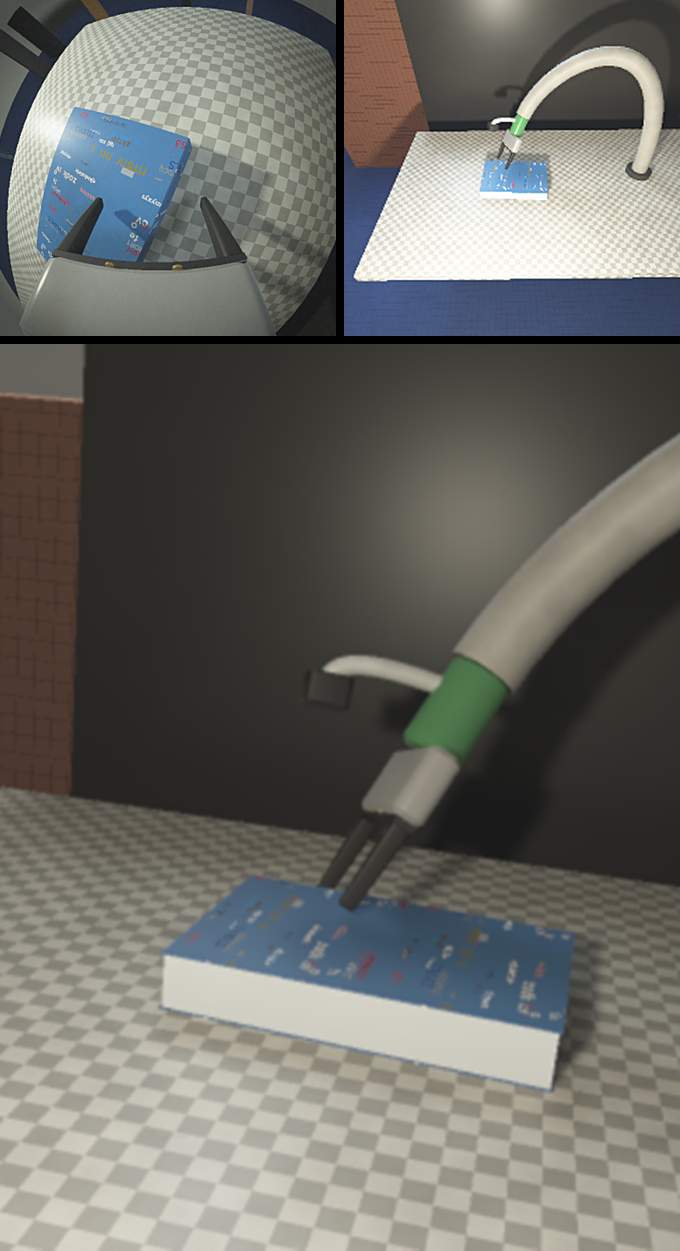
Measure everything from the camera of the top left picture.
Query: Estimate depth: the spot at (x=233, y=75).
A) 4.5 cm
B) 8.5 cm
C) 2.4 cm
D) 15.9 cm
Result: D
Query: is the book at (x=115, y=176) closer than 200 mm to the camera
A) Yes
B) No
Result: A
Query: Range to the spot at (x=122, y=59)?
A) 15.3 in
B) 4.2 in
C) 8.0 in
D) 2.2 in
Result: C
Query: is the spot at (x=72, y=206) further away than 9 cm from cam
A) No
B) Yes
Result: B
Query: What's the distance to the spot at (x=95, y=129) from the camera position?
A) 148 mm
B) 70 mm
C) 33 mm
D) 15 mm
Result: A
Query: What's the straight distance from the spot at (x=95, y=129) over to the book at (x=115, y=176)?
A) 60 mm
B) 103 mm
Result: A
